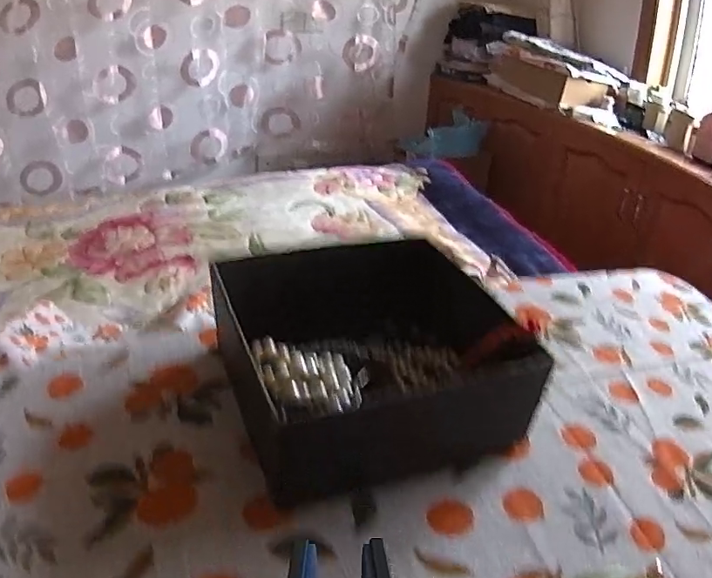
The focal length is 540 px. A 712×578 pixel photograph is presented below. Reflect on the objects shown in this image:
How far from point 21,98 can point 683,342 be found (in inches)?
80.16

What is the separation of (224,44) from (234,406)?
192.0 cm

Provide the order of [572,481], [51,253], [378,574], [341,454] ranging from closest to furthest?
[378,574], [341,454], [572,481], [51,253]

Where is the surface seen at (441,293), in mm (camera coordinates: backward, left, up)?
(-304, -48, -2)

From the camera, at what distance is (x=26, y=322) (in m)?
0.691

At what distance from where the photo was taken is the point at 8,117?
159.1 centimetres

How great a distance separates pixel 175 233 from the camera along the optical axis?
1.079m

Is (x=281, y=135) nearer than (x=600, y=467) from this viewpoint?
No

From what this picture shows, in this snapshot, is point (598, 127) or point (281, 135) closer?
point (598, 127)

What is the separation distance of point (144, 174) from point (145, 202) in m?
0.826

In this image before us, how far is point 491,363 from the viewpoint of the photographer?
259 millimetres

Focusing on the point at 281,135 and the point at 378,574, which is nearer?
the point at 378,574

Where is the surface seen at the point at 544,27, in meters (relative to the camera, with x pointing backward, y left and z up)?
(-1.958, -0.762, 1.135)

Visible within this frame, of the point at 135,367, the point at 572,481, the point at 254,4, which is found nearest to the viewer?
the point at 572,481

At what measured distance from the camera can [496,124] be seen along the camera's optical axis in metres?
1.941

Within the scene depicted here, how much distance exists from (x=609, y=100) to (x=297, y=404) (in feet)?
6.204

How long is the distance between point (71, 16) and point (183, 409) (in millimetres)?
1898

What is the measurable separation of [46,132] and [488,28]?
67.23 inches

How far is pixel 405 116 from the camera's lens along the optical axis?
89.00 inches

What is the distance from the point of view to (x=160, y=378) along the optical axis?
0.906 feet

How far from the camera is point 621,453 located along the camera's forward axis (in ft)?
0.833

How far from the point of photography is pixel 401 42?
2.097 m

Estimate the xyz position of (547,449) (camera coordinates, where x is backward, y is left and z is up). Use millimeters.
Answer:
(-253, -99, -78)
